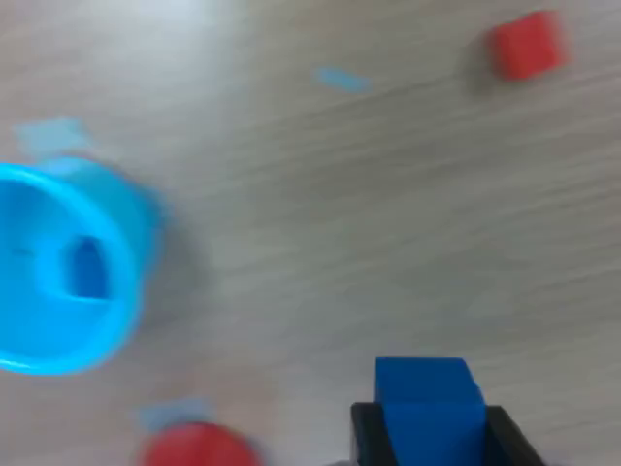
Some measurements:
Operator: How far away does the blue bin at 58,273 sit from the point where this was shot?
Robot: ~13.3 inches
Operator: At what distance from the camera does pixel 466,58 appear?
Robot: ~12.0 inches
Operator: What distance is there between pixel 399,151 and pixel 433,137?
Robot: ~0.8 inches
Operator: depth from camera for pixel 475,213
Robot: ~13.0 inches
Operator: In this picture, how far from the camera is pixel 249,49?
Robot: ~12.1 inches
